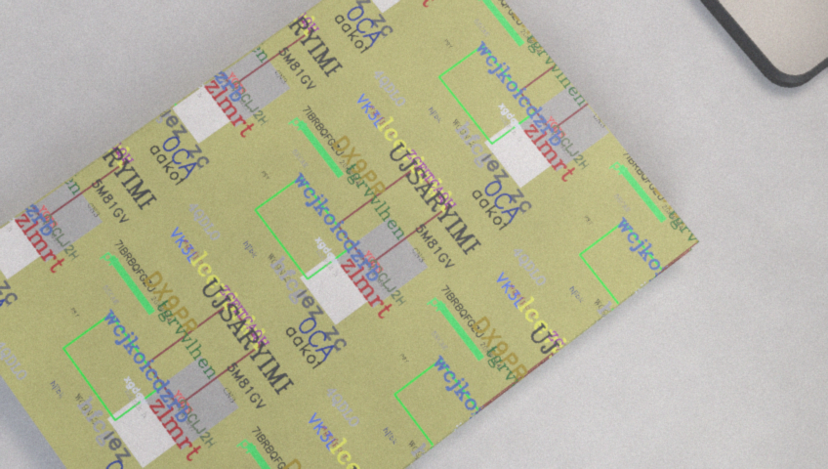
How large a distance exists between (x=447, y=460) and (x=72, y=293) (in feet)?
0.402

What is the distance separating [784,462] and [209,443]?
172 millimetres

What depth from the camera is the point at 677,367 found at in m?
0.482

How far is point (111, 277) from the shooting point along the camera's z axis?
47.2 centimetres

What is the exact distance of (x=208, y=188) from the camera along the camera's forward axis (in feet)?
1.570

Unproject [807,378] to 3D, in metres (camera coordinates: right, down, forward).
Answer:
(0.120, 0.044, 0.482)

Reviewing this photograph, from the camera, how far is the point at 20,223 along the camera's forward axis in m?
0.475

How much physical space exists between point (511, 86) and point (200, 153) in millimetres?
97

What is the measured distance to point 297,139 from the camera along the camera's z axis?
48.2cm

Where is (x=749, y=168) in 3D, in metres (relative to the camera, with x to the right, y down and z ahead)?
(0.105, -0.021, 0.496)

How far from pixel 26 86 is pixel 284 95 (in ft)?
0.272

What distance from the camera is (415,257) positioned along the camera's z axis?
475 mm

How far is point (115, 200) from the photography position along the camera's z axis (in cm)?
47.7

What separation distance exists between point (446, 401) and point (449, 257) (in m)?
0.043

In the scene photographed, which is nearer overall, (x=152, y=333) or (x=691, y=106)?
(x=152, y=333)

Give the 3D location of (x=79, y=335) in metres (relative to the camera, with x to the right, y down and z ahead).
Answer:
(-0.099, 0.030, 0.468)

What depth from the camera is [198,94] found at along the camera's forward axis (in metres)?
0.485

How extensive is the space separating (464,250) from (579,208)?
0.037m

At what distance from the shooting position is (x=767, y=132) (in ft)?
1.636

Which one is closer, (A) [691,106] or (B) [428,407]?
(B) [428,407]
